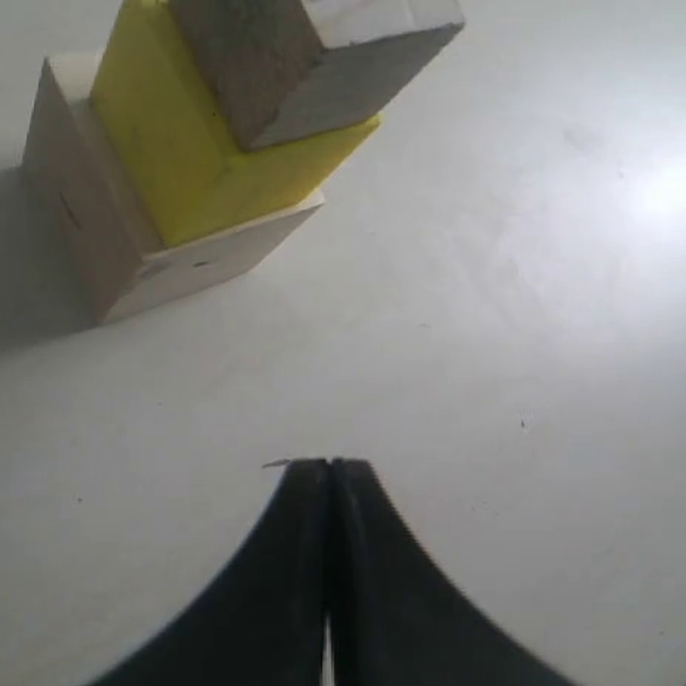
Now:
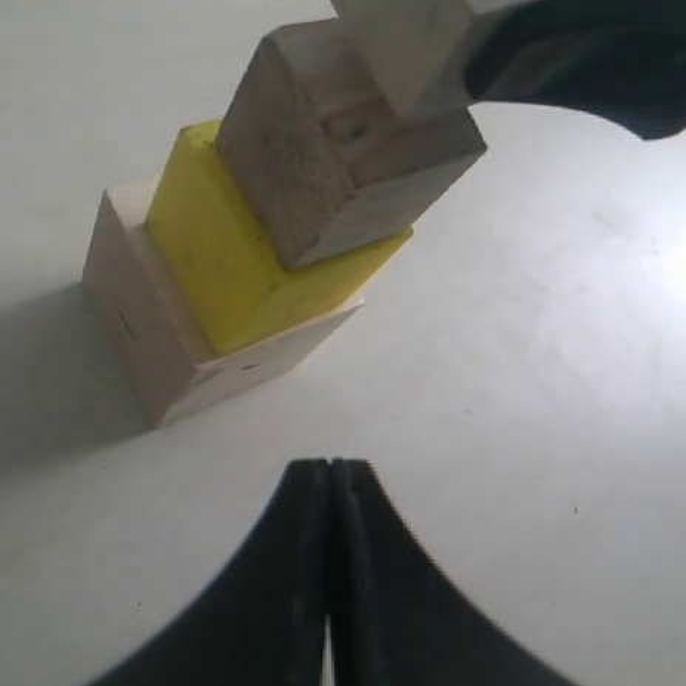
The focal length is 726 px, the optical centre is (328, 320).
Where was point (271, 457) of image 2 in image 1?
[220, 362]
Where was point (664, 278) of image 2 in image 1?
[626, 202]
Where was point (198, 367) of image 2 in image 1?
[146, 258]
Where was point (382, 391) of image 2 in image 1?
[338, 299]
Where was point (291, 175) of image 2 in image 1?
[251, 38]
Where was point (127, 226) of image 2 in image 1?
[70, 101]
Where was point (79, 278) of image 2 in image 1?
[19, 162]
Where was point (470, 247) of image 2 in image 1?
[436, 158]
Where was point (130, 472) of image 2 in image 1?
[72, 368]
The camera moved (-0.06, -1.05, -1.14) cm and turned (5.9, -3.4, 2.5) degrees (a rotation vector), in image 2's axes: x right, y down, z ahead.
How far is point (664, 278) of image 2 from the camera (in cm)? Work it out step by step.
Same point in image 1: (626, 202)
Lens distortion: small
Without the rotation = (626, 202) rotated by (-5.9, 3.4, -2.5) degrees = (670, 262)
Shift in y = 262 − 278 = -16 px
Pixels from centre = 262 − 320 = -58 px
Depth = (focal length × move down − pixels from centre × move ahead) / shift = (726 × (-1.05) − (-58) × (-1.14)) / (-16) = (-762.3 − 66.12) / (-16) = -828.42 / (-16) = 51.8 cm
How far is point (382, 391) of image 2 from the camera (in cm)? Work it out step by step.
Same point in image 1: (338, 299)
Lens distortion: small
Without the rotation = (338, 299) rotated by (-5.9, 3.4, -2.5) degrees = (382, 373)
Shift in y = 373 − 391 = -18 px
Pixels from centre = 373 − 320 = 53 px
Depth = (focal length × move down − pixels from centre × move ahead) / shift = (726 × (-1.05) − 53 × (-1.14)) / (-18) = (-762.3 − (-60.42)) / (-18) = -701.88 / (-18) = 39.0 cm
